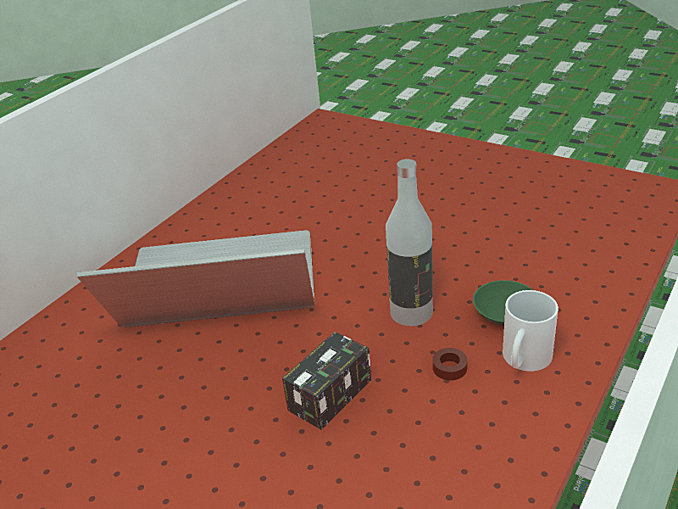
The segment joining the laptop at 208,280 and the box at 327,379 has a length of 0.3 m.
The actual distance between the spot at pixel 55,75 and the spot at pixel 313,335 is close to 3.8 m.
From the lens, the box at 327,379 is about 1.1 m away.
The camera sees the laptop at 208,280 at a depth of 1.2 m.
The picture puts the bottle at 409,252 at a depth of 1.2 m.
Between the mug at 530,336 and the spot at pixel 45,93, the one closer to the camera is the mug at 530,336.
From the lens, the spot at pixel 334,276 is about 1.4 m away.
